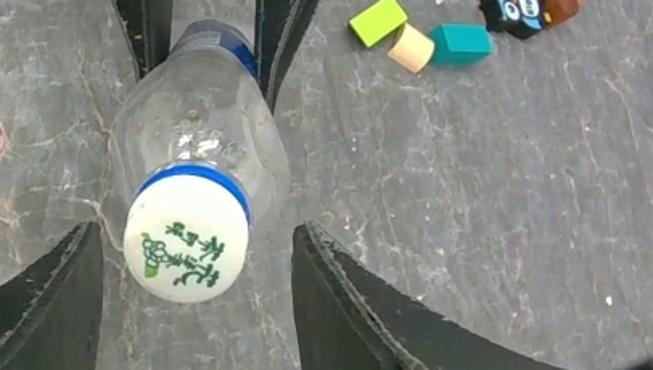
### Work out whether the white cap at pixel (188, 242) or point (420, 224) is the more distant one.
[A] the white cap at pixel (188, 242)
[B] point (420, 224)
[B]

### I wonder if point (282, 177) is further away from the camera than point (497, 328).
[A] Yes
[B] No
[B]

### Can you tell how far point (296, 140) is from the camera?
[A] 12.4 centimeters
[B] 24.6 centimeters
[C] 49.2 centimeters
[D] 98.1 centimeters
[C]

### what depth is point (184, 287) at
[A] 11.8 centimeters
[B] 23.4 centimeters
[C] 16.6 centimeters
[C]

